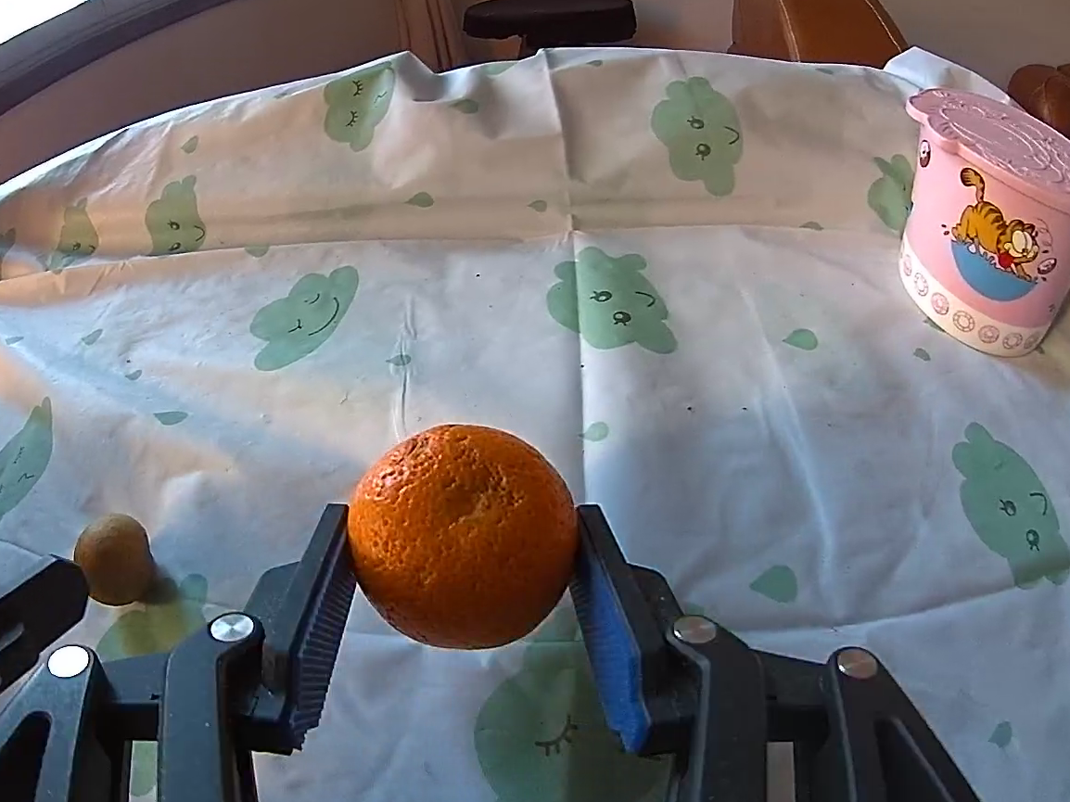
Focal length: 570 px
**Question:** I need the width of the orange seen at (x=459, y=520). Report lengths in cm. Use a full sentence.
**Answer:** The span of the orange seen at (x=459, y=520) from edge to edge is 4.3 centimeters.

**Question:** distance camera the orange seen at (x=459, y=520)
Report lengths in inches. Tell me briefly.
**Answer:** The depth of the orange seen at (x=459, y=520) is 3.8 inches.

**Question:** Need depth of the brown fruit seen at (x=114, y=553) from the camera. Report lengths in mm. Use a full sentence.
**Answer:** From the viewpoint of this photo, the brown fruit seen at (x=114, y=553) is 133 millimeters away.

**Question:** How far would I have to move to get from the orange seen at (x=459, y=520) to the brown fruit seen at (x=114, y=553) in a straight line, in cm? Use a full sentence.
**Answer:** The orange seen at (x=459, y=520) and the brown fruit seen at (x=114, y=553) sit about 10.6 centimeters from each other.

